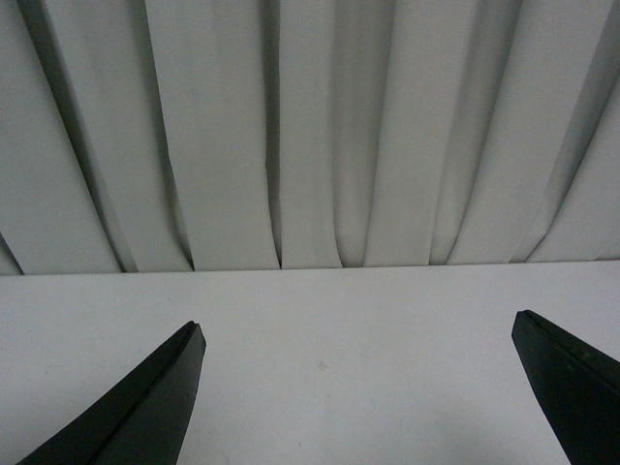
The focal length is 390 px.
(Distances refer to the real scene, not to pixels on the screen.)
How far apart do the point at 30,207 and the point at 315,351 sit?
41.4cm

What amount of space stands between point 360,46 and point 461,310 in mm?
341

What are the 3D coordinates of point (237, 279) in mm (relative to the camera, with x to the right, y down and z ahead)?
(-104, 61, 556)

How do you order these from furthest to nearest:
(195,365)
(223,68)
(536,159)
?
1. (536,159)
2. (223,68)
3. (195,365)

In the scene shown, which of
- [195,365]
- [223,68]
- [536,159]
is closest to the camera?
[195,365]

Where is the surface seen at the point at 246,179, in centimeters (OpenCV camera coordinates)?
(-7.8, -7.0, 47.1)

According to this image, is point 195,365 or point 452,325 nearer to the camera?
point 195,365

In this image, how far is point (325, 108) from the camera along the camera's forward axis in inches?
16.41

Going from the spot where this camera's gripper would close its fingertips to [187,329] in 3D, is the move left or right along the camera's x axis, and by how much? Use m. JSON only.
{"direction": "left", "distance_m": 0.037}

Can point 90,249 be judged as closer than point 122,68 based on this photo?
No

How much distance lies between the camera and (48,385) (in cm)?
40.1

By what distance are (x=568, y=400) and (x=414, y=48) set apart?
15.13 inches

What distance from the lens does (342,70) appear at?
422mm

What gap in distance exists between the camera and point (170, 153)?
44.7 centimetres

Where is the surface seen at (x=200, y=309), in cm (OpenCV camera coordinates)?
(-14.3, 9.4, 50.1)

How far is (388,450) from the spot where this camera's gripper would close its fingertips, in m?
0.294

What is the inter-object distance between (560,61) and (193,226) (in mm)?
469

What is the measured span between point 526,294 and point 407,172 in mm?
240

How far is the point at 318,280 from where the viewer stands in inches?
21.78

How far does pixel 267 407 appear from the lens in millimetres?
375

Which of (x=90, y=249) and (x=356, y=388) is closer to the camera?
(x=356, y=388)

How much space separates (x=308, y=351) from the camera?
1.438ft

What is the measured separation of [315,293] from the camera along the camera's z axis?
0.529 m

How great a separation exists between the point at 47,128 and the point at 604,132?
65.6 centimetres

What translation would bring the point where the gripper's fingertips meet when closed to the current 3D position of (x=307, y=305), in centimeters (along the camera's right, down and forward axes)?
(-1.1, 6.7, 40.5)

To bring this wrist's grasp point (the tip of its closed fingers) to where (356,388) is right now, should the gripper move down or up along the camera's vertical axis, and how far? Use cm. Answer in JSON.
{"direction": "down", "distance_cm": 13.3}

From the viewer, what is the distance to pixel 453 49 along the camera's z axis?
1.277ft
